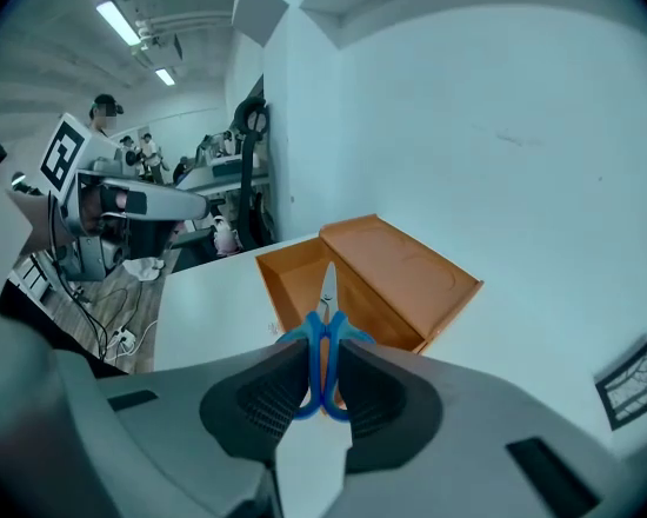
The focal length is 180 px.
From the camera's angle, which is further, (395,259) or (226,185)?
(226,185)

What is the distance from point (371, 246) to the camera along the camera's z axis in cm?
30.4

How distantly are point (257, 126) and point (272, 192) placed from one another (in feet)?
1.294

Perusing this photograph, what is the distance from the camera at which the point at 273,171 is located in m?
0.893

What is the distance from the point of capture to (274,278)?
324mm

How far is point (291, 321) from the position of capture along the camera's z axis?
258 mm

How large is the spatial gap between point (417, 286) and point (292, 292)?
0.664 ft

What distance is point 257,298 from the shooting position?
0.978ft

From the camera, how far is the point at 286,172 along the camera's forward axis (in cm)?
71.1

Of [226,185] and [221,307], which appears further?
[226,185]

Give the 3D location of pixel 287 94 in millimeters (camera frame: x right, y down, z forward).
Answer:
(-130, -598, 492)

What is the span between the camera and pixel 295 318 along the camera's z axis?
0.269m

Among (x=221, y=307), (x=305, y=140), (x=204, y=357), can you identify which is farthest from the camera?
(x=305, y=140)

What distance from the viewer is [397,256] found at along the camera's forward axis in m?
0.285

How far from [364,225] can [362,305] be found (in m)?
0.166

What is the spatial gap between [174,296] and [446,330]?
1.632ft

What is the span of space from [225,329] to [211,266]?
0.172 m

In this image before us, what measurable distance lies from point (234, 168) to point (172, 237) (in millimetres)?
1399

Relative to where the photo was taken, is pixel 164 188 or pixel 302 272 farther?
pixel 302 272

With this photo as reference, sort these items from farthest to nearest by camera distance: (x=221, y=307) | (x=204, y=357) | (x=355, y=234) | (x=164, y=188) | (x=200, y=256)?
(x=200, y=256)
(x=355, y=234)
(x=221, y=307)
(x=204, y=357)
(x=164, y=188)

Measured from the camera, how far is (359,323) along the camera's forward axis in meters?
0.263

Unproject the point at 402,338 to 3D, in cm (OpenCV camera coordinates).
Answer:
(11.1, 11.3, 22.8)

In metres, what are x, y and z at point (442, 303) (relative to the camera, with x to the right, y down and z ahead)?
(0.158, 0.060, 0.208)
